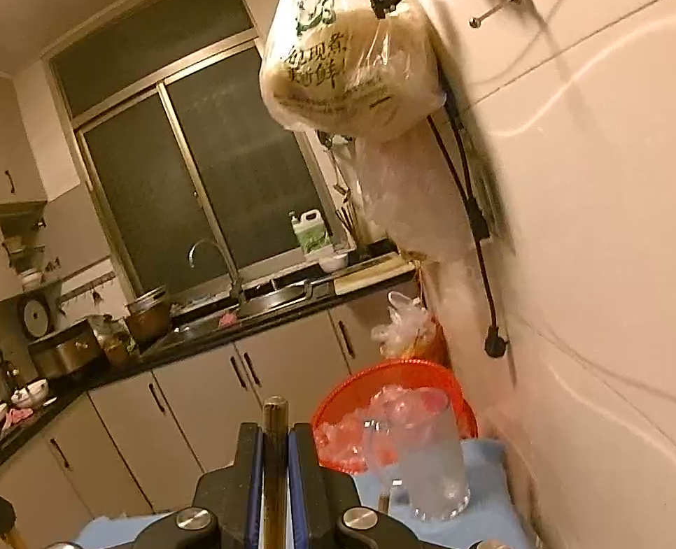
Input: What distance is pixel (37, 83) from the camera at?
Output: 72.2 inches
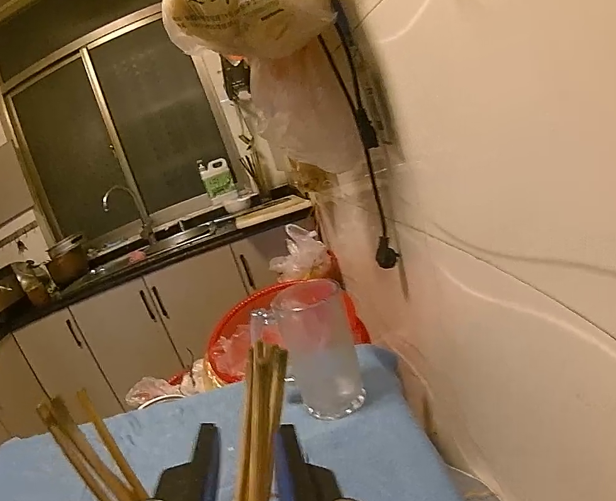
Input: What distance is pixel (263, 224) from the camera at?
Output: 56.3 inches
